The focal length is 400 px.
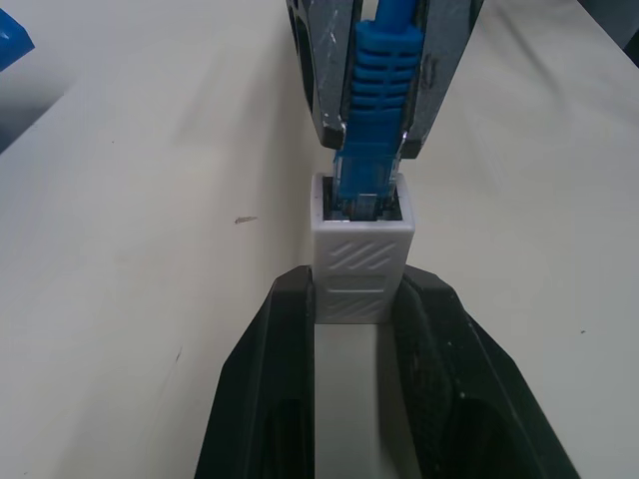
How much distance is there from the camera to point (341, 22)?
6.0cm

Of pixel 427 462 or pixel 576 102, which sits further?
pixel 576 102

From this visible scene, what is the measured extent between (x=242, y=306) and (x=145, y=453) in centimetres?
4.0

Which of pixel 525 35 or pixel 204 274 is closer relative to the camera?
pixel 204 274

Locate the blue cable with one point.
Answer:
(382, 61)

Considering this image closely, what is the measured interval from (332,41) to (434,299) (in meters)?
0.048

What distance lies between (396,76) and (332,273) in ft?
0.133

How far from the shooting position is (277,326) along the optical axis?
0.068 metres

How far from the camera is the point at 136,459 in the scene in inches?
3.35

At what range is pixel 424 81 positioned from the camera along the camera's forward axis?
0.064m

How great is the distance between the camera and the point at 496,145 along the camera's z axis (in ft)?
0.516

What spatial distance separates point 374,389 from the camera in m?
0.091

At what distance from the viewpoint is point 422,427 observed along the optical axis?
69 millimetres

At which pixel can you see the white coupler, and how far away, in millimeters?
(357, 263), 81 millimeters

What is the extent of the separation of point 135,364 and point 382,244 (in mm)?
69

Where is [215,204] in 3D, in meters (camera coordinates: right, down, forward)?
(-0.036, -0.013, 0.136)

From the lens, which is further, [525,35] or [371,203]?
[525,35]

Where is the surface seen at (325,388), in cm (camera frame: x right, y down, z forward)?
(0.1, 3.4, 9.1)

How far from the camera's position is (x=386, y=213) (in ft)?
0.263
